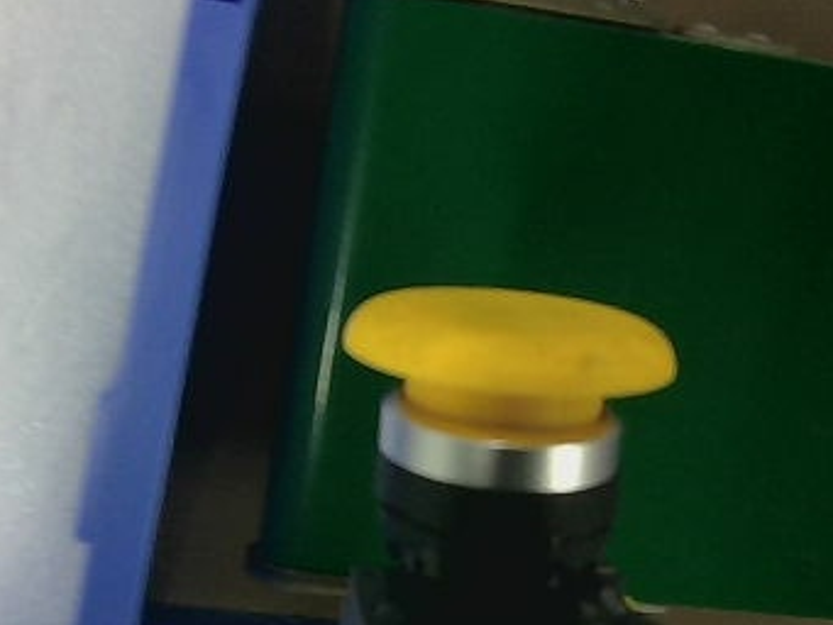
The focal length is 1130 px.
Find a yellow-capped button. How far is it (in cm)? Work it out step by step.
Pixel: (487, 360)
Edges: (351, 352), (675, 370)
Size in the image = √((675 − 351)² + (370 − 352)²) = 324 px
True size ≈ 3.9 cm
Distance = focal length × true size / size in the image = 1130 × 3.9 / 324 = 13.6 cm
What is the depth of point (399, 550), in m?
0.136
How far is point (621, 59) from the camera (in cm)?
28.5
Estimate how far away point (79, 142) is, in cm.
30.8
